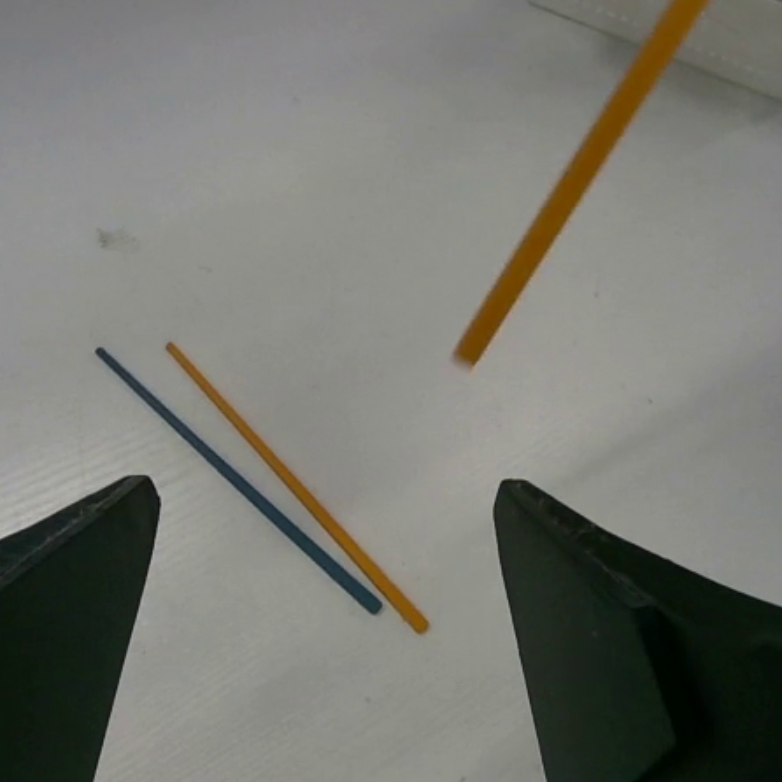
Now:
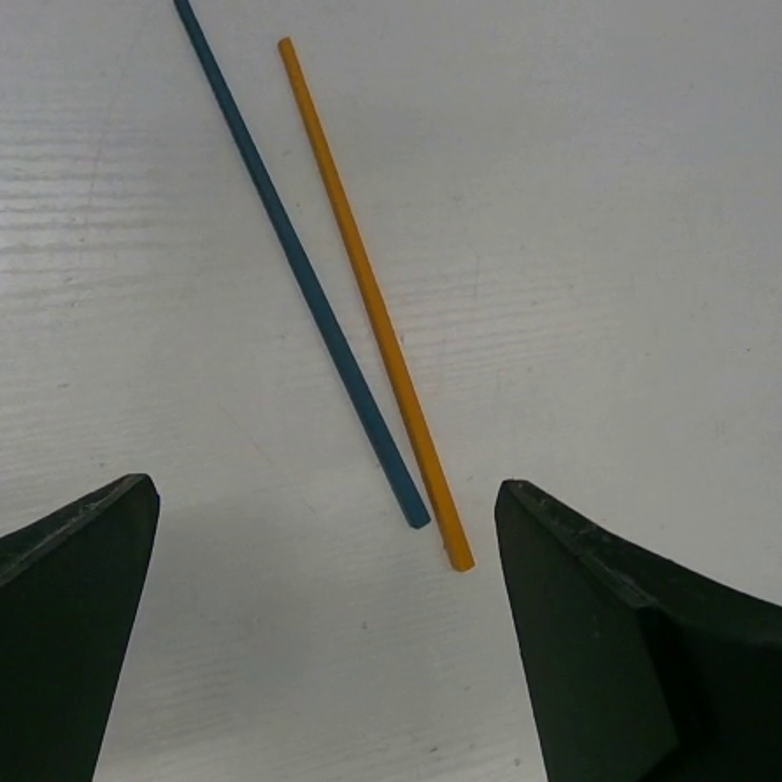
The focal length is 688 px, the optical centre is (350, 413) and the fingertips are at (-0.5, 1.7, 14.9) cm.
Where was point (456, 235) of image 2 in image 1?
[325, 410]
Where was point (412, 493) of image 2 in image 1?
[363, 591]
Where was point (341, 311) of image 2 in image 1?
[266, 491]
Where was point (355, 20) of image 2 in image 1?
[208, 312]
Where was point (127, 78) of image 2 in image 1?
[83, 408]
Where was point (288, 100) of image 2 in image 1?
[183, 376]
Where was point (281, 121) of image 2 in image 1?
[183, 391]
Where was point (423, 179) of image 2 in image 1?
[288, 384]
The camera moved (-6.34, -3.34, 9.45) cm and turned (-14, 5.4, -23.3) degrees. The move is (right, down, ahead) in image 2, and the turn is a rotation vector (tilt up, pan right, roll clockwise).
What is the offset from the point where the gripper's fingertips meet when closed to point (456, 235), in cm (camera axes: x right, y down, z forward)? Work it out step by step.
Same point in image 1: (325, 410)
Lens distortion: small
Corrected for the turn = (325, 410) rotated by (14, -5.4, 23.3) degrees = (297, 219)
Shift in x = 297 - 456 = -159 px
Pixels from centre = 297 - 350 = -53 px
Depth = (focal length * move right - pixels from centre * move ahead) / shift = (688 * (-6.34) - (-53) * 9.45) / (-159) = (-4361.92 - (-500.85)) / (-159) = -3861.07 / (-159) = 24.3 cm
Right of the camera = (x - centre x) * depth / focal length = (456 - 350) * 24.3 / 688 = 3.7 cm
Down from the camera = (y - centre y) * depth / focal length = (235 - 413) * 24.3 / 688 = -6.3 cm
From the fingertips = (right, down, depth) - fingertips = (3.7, -6.3, 24.3) - (-0.5, 1.7, 14.9) = (4.2, -8.0, 9.4) cm
Is that point where the fingertips would close? no
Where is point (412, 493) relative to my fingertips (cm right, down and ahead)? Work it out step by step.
Same point in image 1: (363, 591)
Lens distortion: small
Corrected for the turn = (363, 591) rotated by (14, -5.4, 23.3) degrees = (264, 402)
Shift in x = 264 - 412 = -148 px
Pixels from centre = 264 - 350 = -86 px
Depth = (focal length * move right - pixels from centre * move ahead) / shift = (688 * (-6.34) - (-86) * 9.45) / (-148) = (-4361.92 - (-812.7)) / (-148) = -3549.22 / (-148) = 24.0 cm
Right of the camera = (x - centre x) * depth / focal length = (412 - 350) * 24.0 / 688 = 2.2 cm
Down from the camera = (y - centre y) * depth / focal length = (493 - 413) * 24.0 / 688 = 2.8 cm
From the fingertips = (right, down, depth) - fingertips = (2.2, 2.8, 24.0) - (-0.5, 1.7, 14.9) = (2.7, 1.1, 9.1) cm
Is that point where the fingertips would close? no
